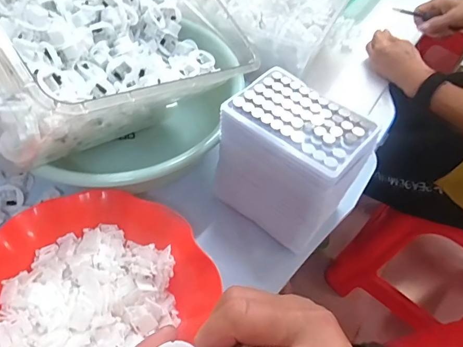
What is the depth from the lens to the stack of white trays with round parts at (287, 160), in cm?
41.6
